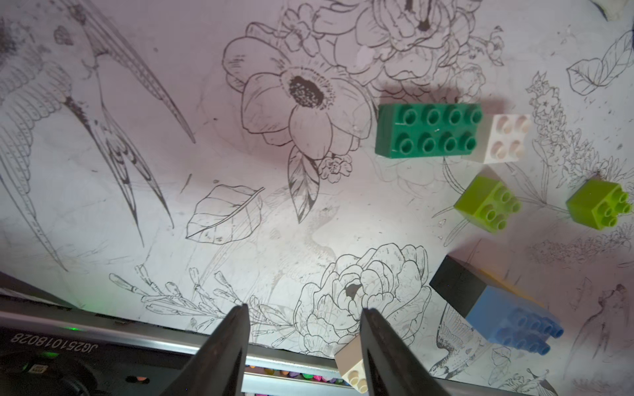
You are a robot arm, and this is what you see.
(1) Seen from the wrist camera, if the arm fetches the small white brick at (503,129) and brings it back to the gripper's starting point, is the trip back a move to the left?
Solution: yes
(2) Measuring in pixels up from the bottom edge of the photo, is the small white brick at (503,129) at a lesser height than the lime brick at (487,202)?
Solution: no
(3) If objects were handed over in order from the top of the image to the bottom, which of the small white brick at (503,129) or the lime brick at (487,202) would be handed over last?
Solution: the lime brick
